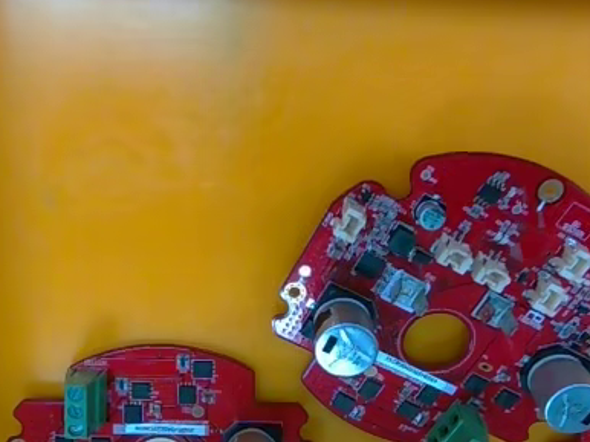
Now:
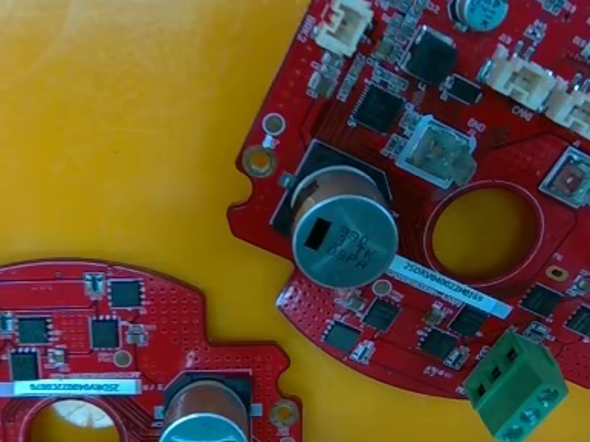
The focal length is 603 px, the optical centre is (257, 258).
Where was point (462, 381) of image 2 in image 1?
[424, 435]
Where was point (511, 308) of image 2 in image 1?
[456, 387]
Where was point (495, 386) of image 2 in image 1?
[445, 439]
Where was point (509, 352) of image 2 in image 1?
[455, 417]
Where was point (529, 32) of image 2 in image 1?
[461, 227]
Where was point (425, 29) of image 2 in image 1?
[398, 223]
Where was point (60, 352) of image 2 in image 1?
[157, 405]
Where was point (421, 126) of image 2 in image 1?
[396, 275]
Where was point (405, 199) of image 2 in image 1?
[386, 318]
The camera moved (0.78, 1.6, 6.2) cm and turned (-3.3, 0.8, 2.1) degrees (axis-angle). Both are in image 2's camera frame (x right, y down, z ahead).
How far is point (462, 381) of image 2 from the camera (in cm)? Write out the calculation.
Match in image 1: (424, 435)
Lens distortion: small
Without the rotation = (424, 435) rotated by (3.3, -0.8, -2.1) degrees = (418, 391)
Parallax in x = 418 − 462 = -44 px
Pixels from centre = 418 − 257 = 161 px
Depth = (focal length × move right − pixels from centre × move ahead) ÷ parallax = (603 × 0.78 − 161 × 6.2) ÷ (-44) = (470.34 − 998.2) ÷ (-44) = -527.86 ÷ (-44) = 12.0 cm
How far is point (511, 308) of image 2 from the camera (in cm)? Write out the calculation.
Match in image 1: (456, 387)
Lens distortion: small
Without the rotation = (456, 387) rotated by (3.3, -0.8, -2.1) degrees = (449, 344)
Parallax in x = 449 − 511 = -62 px
Pixels from centre = 449 − 257 = 192 px
Depth = (focal length × move right − pixels from centre × move ahead) ÷ parallax = (603 × 0.78 − 192 × 6.2) ÷ (-62) = (470.34 − 1190.4) ÷ (-62) = -720.06 ÷ (-62) = 11.6 cm
